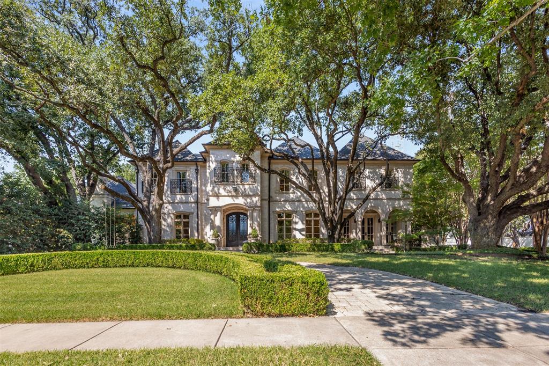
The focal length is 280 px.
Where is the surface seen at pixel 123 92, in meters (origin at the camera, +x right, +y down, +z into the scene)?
(-6.95, -4.15, 12.86)

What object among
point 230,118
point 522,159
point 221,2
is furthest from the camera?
point 522,159

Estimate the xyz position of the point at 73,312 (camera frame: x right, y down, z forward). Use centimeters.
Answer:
(-376, 242, 524)

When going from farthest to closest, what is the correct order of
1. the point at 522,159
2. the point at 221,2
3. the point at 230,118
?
the point at 522,159 > the point at 230,118 > the point at 221,2

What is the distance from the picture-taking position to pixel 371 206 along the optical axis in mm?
21125

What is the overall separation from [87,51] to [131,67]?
1.83 m

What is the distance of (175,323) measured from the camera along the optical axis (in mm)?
4691

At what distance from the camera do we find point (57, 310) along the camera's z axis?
211 inches

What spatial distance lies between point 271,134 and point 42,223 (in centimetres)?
1308

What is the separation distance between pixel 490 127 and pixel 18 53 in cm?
1871

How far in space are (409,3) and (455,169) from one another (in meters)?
8.95

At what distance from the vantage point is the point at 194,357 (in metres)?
3.47

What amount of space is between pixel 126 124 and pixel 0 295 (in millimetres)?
13627

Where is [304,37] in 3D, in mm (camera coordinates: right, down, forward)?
(1217, -5847, 11258)

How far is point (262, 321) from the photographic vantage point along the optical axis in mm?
4859

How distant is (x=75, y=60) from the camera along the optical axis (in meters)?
11.9

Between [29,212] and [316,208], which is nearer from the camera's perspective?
[29,212]

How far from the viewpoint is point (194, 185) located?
21172mm

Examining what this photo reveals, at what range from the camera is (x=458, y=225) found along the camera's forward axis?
21.8 meters

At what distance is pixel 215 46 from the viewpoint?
14.7 m

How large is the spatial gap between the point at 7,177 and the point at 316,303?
16.8m

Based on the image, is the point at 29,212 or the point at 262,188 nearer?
the point at 29,212

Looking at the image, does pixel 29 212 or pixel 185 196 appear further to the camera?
pixel 185 196
